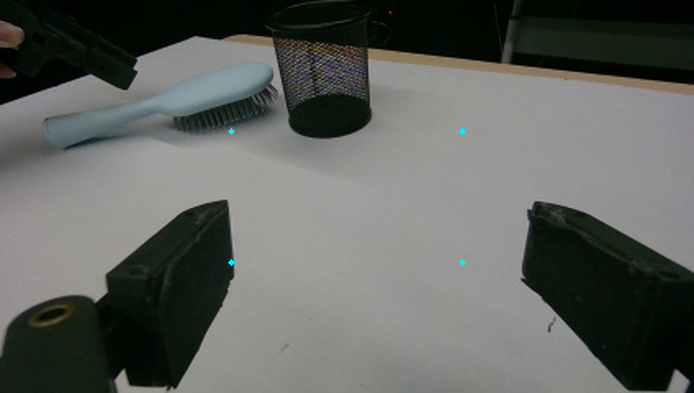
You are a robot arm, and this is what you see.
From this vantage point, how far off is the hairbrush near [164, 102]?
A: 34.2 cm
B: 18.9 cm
A: 34.2 cm
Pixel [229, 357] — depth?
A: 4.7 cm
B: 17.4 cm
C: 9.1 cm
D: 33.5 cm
B: 17.4 cm
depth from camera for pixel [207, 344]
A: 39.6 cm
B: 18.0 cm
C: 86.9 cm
B: 18.0 cm
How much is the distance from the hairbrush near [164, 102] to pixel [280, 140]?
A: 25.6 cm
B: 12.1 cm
B: 12.1 cm
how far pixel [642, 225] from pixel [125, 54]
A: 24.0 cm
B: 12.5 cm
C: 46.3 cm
C: 46.3 cm
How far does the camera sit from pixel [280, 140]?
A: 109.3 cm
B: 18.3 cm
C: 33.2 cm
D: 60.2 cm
C: 33.2 cm
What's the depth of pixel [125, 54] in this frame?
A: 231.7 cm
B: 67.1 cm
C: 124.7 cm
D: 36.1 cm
D: 36.1 cm
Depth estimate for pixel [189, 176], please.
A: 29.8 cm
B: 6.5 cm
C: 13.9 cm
A: 29.8 cm
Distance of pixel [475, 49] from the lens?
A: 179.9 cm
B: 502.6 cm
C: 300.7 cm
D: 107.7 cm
A: 179.9 cm
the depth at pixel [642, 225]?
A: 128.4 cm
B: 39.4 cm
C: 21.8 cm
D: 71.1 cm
C: 21.8 cm
